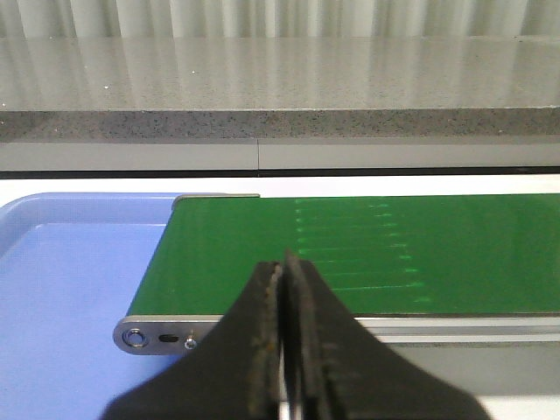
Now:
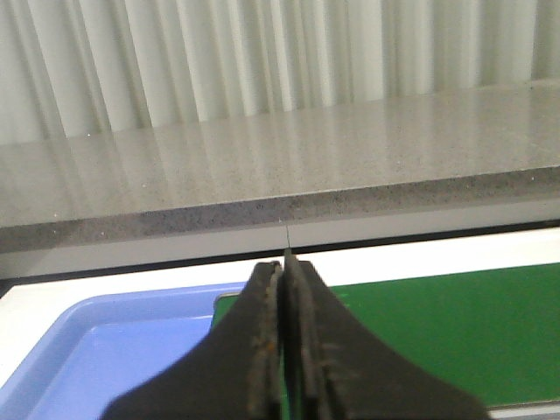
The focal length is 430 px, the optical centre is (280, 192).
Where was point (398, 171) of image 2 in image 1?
[381, 99]
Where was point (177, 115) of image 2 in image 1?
[149, 26]
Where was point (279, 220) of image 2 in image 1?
[251, 136]
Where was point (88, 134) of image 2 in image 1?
[50, 37]
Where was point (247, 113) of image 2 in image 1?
[226, 35]
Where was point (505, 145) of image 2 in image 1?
[491, 86]
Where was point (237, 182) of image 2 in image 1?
[209, 93]
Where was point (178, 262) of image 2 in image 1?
[138, 172]
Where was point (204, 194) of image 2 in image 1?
[171, 101]
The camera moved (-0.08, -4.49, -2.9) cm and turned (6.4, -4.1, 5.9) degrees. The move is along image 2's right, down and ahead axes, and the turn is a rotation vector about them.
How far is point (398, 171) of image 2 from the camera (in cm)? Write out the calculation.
Match in image 1: (381, 99)
Lens distortion: small
With the camera's turn undone = (381, 99) rotated by (-6.4, 4.1, -5.9) degrees = (404, 136)
Shift in y = 136 - 171 = -35 px
Pixels from centre = 136 - 192 = -56 px
Depth = (focal length * move down - pixels from centre * move ahead) / shift = (430 * (-4.49) - (-56) * (-2.9)) / (-35) = (-1930.7 - 162.4) / (-35) = -2093.1 / (-35) = 59.8 cm
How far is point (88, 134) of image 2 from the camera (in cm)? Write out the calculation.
Match in image 1: (50, 37)
Lens distortion: small
With the camera's turn undone = (50, 37) rotated by (-6.4, 4.1, -5.9) degrees = (83, 115)
Shift in y = 115 - 134 = -19 px
Pixels from centre = 115 - 192 = -77 px
Depth = (focal length * move down - pixels from centre * move ahead) / shift = (430 * (-4.49) - (-77) * (-2.9)) / (-19) = (-1930.7 - 223.3) / (-19) = -2154 / (-19) = 113.4 cm
